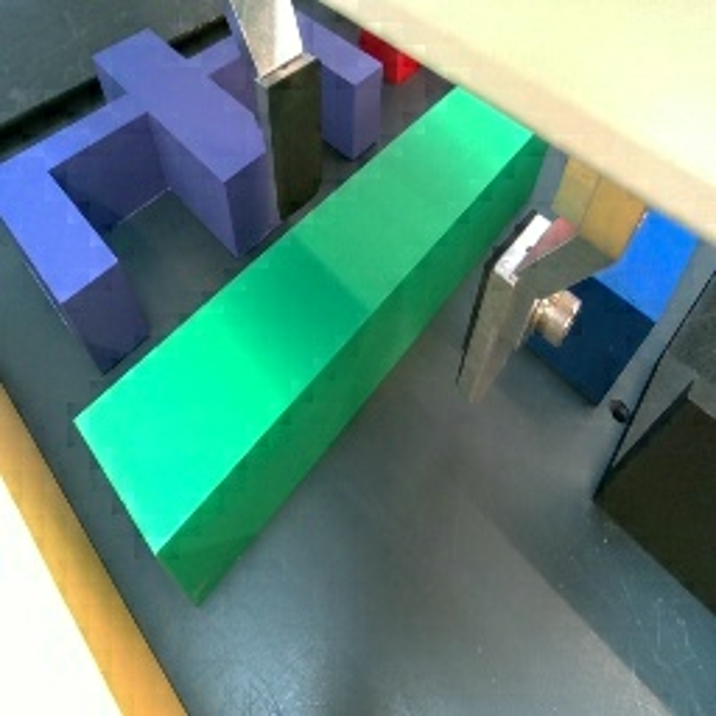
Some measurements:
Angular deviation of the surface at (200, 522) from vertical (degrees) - 1°
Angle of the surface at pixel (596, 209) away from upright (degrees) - 4°
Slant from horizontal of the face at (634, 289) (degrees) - 1°
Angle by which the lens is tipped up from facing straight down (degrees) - 36°
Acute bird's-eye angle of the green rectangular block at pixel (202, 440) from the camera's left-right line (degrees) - 48°
